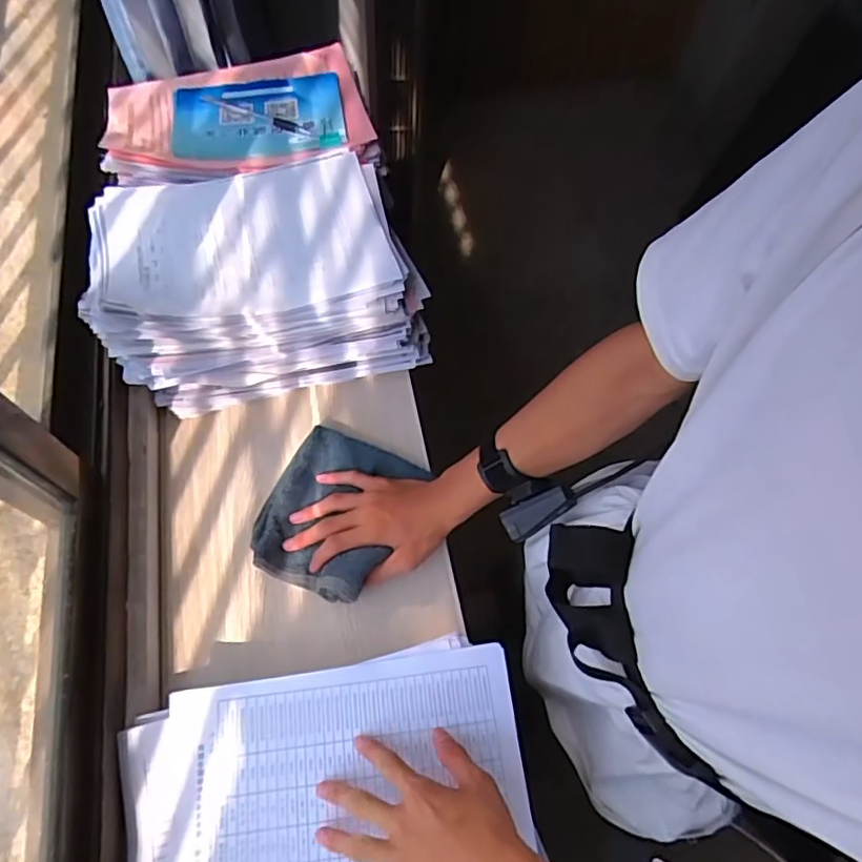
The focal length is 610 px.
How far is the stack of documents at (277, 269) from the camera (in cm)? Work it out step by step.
Edges: (78, 315), (413, 265)
Actual span ~ 40.1 cm
Span in pixels = sqrt((413 - 78)**2 + (315 - 265)**2) = 339 px
Distance = focal length * actual span / span in pixels = 610 * 40.1 / 339 = 72.2 cm
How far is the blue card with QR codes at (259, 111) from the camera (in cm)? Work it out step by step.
Edges: (172, 128), (343, 111)
Actual span ~ 22.5 cm
Span in pixels = sqrt((343 - 172)**2 + (128 - 111)**2) = 172 px
Distance = focal length * actual span / span in pixels = 610 * 22.5 / 172 = 79.8 cm
